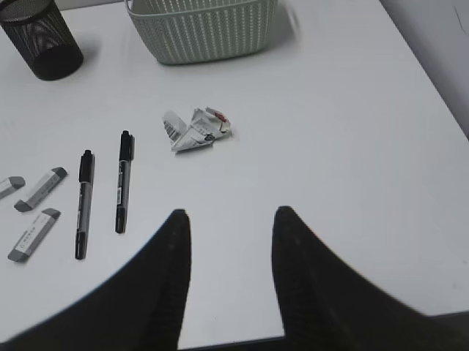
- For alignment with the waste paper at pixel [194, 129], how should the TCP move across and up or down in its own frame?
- 1.6 inches left and 2.8 inches down
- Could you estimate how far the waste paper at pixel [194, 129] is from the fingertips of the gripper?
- 12.7 inches
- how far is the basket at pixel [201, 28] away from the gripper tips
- 15.9 inches
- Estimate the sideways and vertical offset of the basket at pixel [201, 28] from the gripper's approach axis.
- 1.3 inches left and 1.5 inches up
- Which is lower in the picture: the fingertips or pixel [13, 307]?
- pixel [13, 307]
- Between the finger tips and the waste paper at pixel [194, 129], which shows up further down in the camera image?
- the finger tips
